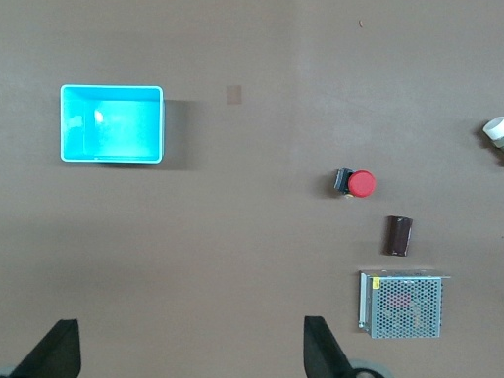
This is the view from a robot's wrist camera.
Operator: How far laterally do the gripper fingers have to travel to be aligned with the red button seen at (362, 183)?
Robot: right: 21.5 cm
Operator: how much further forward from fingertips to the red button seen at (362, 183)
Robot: 37.9 cm
